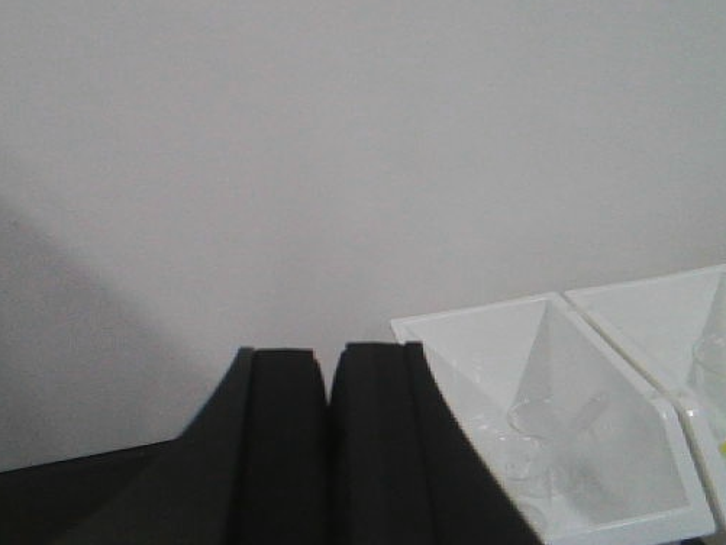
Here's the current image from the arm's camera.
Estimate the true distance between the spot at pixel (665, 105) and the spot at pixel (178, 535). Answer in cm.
70.4 centimeters
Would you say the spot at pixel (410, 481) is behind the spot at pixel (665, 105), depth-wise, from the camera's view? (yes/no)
no
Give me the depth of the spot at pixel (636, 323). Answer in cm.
68.1 centimeters
